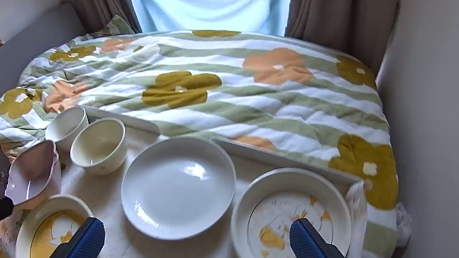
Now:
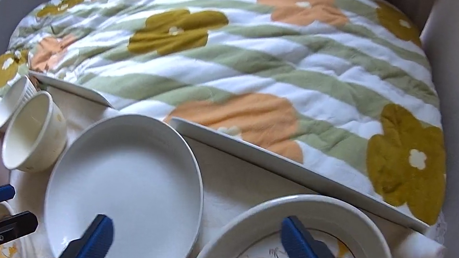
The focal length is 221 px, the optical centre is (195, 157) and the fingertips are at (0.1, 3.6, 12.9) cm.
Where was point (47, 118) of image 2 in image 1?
[123, 136]
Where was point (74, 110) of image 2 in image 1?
[131, 135]
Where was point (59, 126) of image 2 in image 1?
[125, 144]
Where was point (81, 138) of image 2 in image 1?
[149, 150]
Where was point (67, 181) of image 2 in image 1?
[137, 177]
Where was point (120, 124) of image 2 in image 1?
[176, 143]
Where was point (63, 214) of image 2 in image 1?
[134, 198]
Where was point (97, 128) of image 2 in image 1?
[160, 145]
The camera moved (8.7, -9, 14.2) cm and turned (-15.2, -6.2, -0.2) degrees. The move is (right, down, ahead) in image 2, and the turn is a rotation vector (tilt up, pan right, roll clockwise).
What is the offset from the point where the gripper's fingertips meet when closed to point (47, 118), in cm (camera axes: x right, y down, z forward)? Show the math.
Same point in image 1: (123, 136)
Lens distortion: too large to triangulate
Estimated depth ≈ 20.8 cm
Right of the camera ≈ -16.9 cm
Down from the camera ≈ -4.4 cm
Offset = (right, down, depth) - fingertips = (-16.9, -4.4, 20.8) - (0.1, 3.6, 12.9) = (-17.0, -8.0, 7.9) cm
Between the fingers? no
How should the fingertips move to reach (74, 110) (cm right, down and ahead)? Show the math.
Same point in image 1: (131, 135)
Lens distortion: too large to triangulate
Estimated depth ≈ 27.4 cm
Right of the camera ≈ -17.1 cm
Down from the camera ≈ -6.7 cm
Offset = (right, down, depth) - fingertips = (-17.1, -6.7, 27.4) - (0.1, 3.6, 12.9) = (-17.2, -10.3, 14.5) cm
Between the fingers? no
